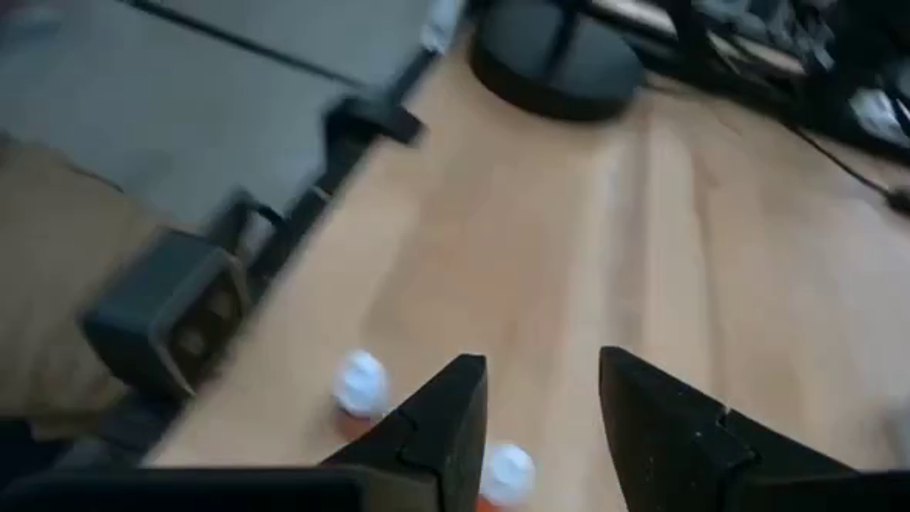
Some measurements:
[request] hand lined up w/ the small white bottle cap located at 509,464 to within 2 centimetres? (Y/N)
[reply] N.
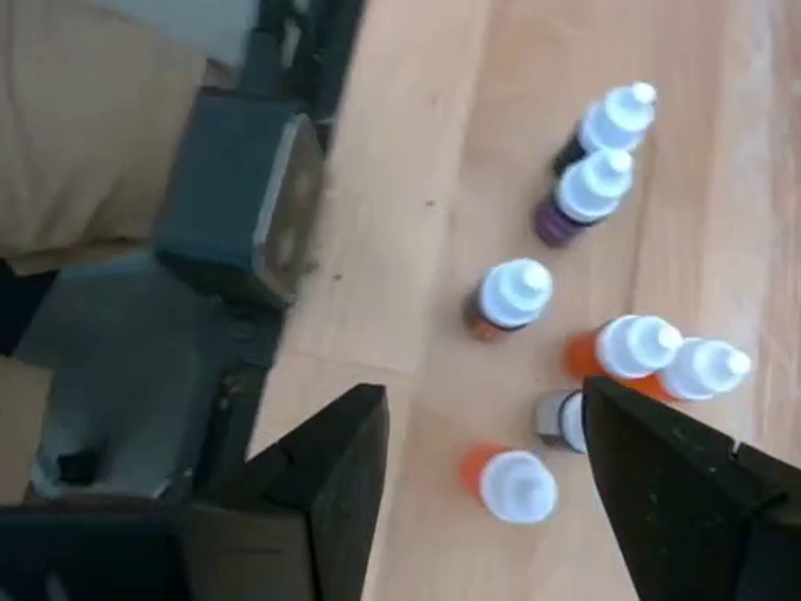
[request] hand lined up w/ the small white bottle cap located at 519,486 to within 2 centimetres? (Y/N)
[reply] N.
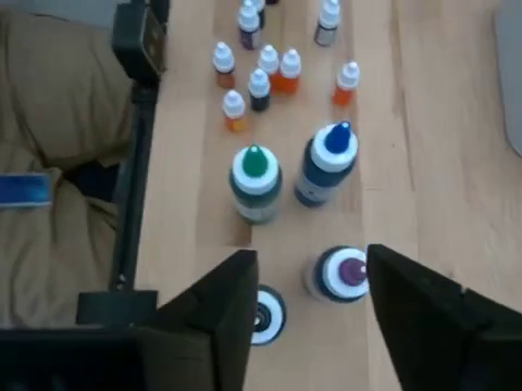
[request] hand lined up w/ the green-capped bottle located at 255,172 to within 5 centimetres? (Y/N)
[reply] Y.
